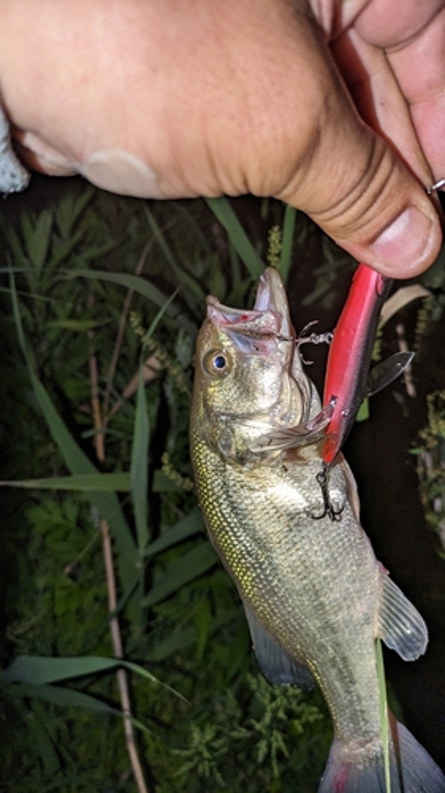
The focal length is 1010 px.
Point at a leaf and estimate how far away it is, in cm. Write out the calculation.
Pixel: (83, 468)
Endpoints: (13, 281), (133, 617)
Apparent size = sqrt((133 - 13)**2 + (617 - 281)**2) = 357 px
Physical size ~ 18.8 cm
Distance from the camera = focal length * physical size / apparent size = 1010 * 18.8 / 357 = 53.2 cm
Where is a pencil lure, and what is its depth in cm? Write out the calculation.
Pixel: (357, 357)
Endpoints: (331, 462), (374, 270)
Apparent size = sqrt((374 - 331)**2 + (462 - 270)**2) = 197 px
Physical size ~ 6.6 cm
Distance from the camera = focal length * physical size / apparent size = 1010 * 6.6 / 197 = 33.8 cm
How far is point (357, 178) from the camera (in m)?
0.349
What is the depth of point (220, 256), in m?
0.572
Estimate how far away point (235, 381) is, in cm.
36.5
